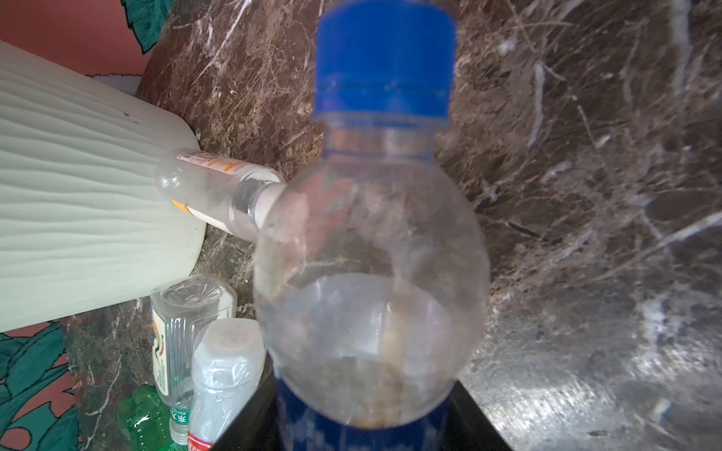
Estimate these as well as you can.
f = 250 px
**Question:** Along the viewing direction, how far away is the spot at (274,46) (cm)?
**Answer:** 23.5

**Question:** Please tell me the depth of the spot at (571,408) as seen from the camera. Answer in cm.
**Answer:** 13.2

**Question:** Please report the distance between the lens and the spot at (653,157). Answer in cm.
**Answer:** 11.6

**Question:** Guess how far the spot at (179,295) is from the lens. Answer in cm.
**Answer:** 22.3

